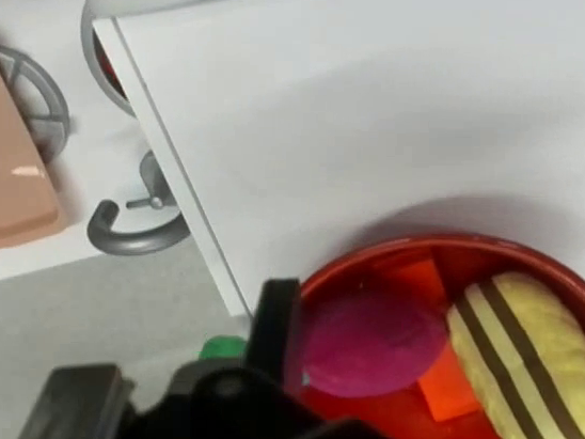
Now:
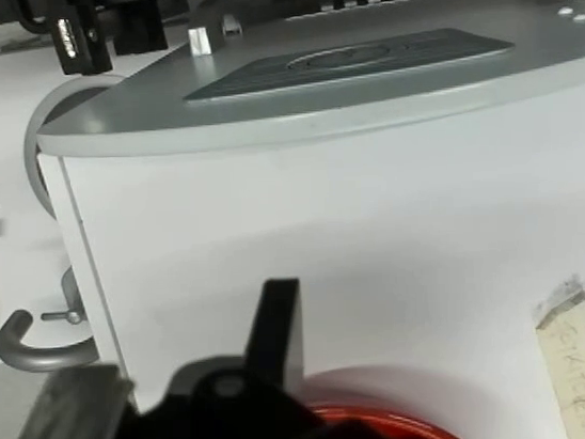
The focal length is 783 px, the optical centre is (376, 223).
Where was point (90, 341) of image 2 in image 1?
[177, 218]
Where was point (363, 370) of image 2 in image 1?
[442, 203]
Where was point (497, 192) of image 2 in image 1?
out of view
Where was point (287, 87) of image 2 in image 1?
out of view
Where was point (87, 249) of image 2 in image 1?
[155, 113]
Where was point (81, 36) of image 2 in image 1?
out of view
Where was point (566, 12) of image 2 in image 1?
out of view
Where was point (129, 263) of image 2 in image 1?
[198, 121]
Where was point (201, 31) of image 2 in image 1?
out of view
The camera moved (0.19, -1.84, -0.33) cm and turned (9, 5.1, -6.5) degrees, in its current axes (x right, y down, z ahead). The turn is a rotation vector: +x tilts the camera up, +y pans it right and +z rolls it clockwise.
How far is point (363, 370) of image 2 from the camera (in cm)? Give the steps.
Same point in image 1: (442, 203)
Lens distortion: small
With the camera's turn undone = (442, 203) rotated by (-9, -5.1, 6.5) degrees = (367, 330)
Parallax in y = 330 - 370 = -40 px
Pixels from centre = 330 - 223 = 107 px
Depth = (focal length × move down - pixels from centre × move ahead) / parallax = (783 × (-1.84) - 107 × (-0.33)) / (-40) = (-1440.72 - (-35.31)) / (-40) = -1405.41 / (-40) = 35.1 cm
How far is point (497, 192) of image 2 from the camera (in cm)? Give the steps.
Same point in image 1: out of view, so can't triangulate
Depth ≈ 31.9 cm
